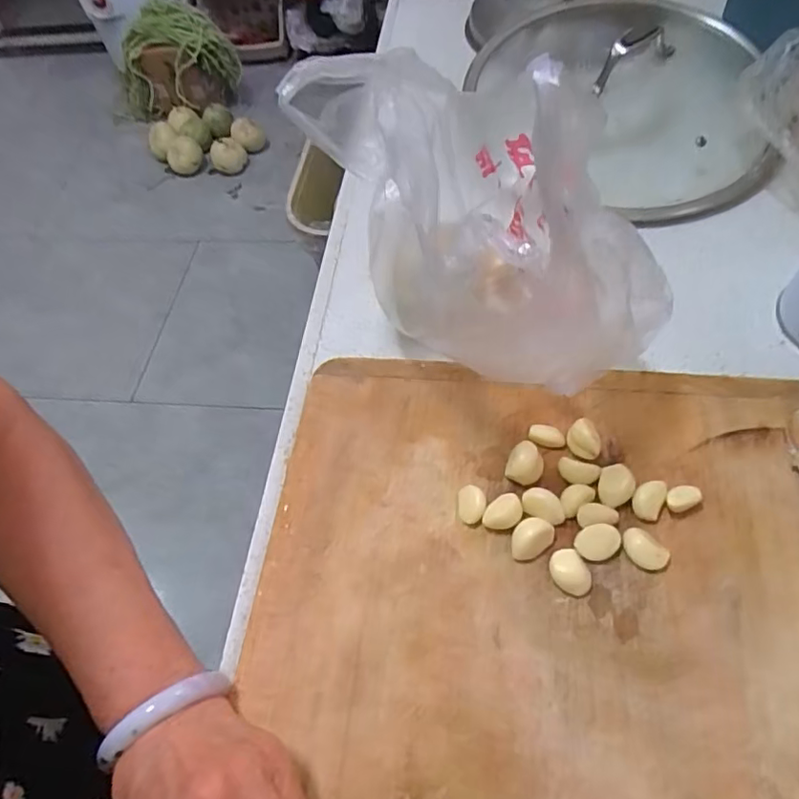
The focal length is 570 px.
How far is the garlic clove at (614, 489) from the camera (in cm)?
37.0
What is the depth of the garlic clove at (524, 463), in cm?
38.6
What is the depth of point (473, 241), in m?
0.384
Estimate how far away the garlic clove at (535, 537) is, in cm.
36.0
